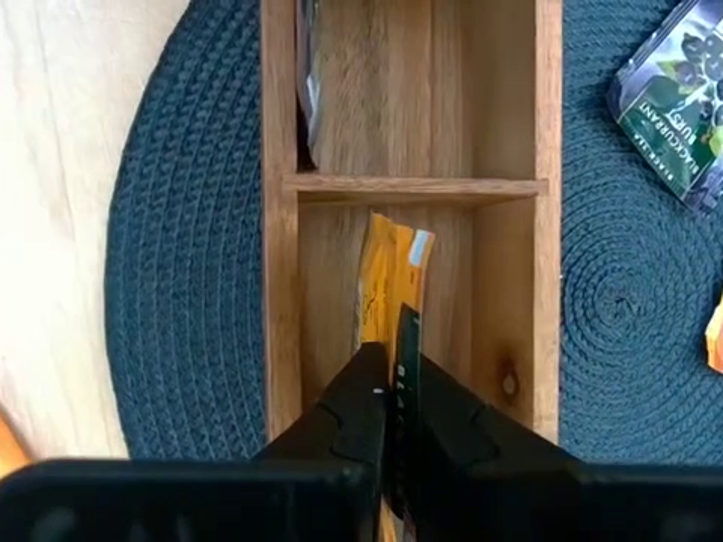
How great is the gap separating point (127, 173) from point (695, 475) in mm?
159

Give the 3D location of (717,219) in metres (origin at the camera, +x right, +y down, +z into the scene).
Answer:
(0.146, -0.021, 0.204)

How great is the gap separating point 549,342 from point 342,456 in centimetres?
9.4

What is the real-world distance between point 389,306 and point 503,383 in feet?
0.226

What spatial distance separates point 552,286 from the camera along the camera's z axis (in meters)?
0.135

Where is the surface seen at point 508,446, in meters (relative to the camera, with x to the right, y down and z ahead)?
(0.018, 0.022, 0.061)

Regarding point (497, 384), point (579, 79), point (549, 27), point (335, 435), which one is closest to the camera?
point (335, 435)

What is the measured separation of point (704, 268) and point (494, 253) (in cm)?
11.2

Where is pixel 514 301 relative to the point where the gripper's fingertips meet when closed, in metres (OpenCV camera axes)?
(0.038, -0.011, 0.033)

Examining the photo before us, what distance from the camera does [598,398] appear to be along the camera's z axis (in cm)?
19.4

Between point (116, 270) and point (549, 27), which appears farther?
point (116, 270)

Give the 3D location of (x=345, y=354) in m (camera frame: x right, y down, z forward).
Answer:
(-0.005, 0.028, 0.164)

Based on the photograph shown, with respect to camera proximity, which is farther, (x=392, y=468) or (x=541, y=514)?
(x=392, y=468)

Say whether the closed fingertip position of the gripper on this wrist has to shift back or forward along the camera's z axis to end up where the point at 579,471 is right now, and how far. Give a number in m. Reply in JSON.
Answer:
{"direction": "back", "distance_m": 0.074}

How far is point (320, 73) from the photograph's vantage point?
0.158m

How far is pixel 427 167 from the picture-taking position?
6.58 inches

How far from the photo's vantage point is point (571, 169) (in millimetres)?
189

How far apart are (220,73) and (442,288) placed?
0.337 ft

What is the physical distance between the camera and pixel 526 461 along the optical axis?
0.058m

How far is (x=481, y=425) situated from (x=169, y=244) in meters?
0.122

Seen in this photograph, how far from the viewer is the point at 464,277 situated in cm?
16.7

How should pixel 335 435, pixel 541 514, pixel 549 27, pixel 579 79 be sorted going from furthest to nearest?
pixel 579 79, pixel 549 27, pixel 335 435, pixel 541 514

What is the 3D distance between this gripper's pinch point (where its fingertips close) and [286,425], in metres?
0.031

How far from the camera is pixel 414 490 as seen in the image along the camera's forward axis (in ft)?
0.262

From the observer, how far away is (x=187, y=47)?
0.155 meters

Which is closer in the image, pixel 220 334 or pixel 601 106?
pixel 220 334

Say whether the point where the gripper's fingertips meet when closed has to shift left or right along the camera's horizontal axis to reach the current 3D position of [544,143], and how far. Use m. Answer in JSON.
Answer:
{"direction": "right", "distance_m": 0.043}
